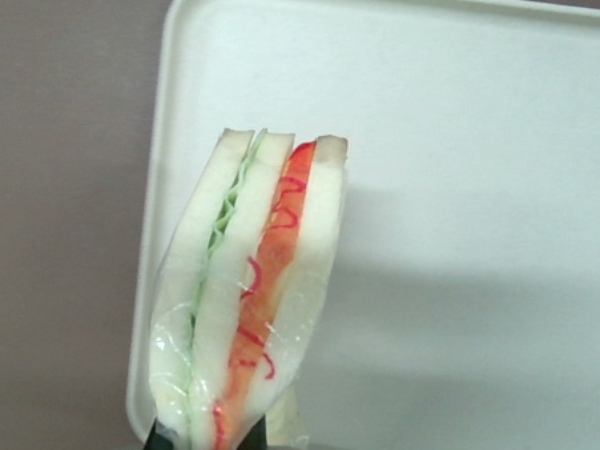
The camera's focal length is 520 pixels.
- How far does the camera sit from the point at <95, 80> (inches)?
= 11
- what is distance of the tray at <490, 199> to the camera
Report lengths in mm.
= 280
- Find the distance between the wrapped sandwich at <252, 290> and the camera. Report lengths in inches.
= 6
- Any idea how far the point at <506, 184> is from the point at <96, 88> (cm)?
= 22
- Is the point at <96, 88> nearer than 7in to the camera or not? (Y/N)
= N
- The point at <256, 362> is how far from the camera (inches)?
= 5
